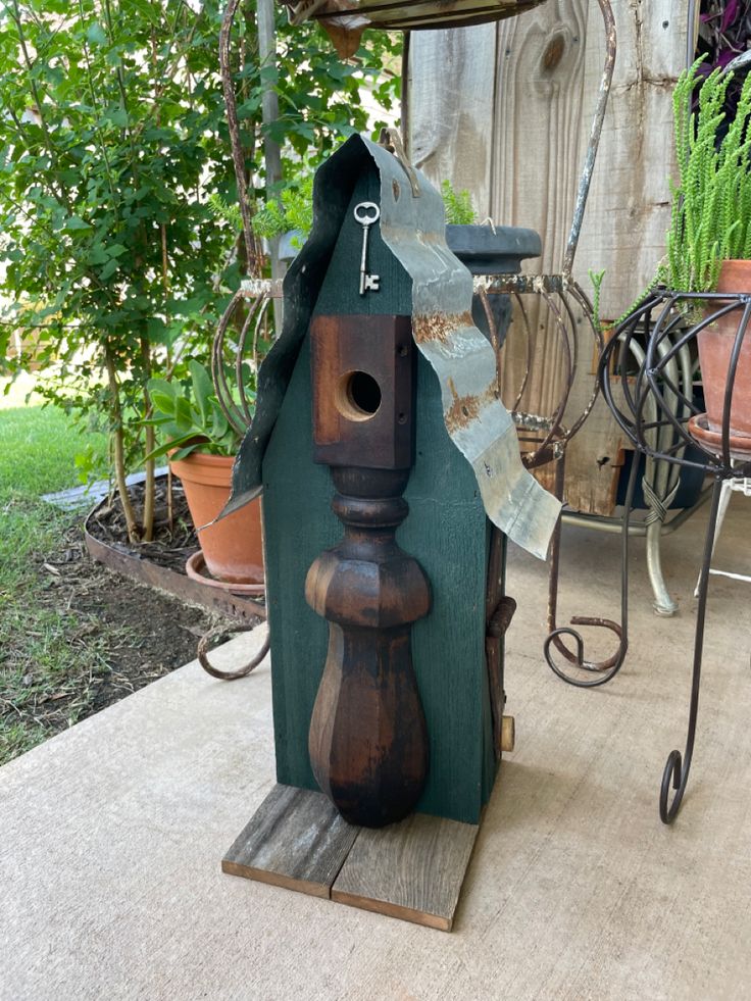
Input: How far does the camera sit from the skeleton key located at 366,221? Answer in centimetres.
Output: 88.3
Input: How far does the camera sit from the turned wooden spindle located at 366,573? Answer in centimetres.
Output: 92.0
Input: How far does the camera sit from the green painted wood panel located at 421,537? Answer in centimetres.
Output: 93.6
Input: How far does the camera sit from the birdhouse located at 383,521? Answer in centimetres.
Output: 92.3
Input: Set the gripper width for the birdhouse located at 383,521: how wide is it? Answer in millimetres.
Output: 253
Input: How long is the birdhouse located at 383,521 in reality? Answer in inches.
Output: 23.4
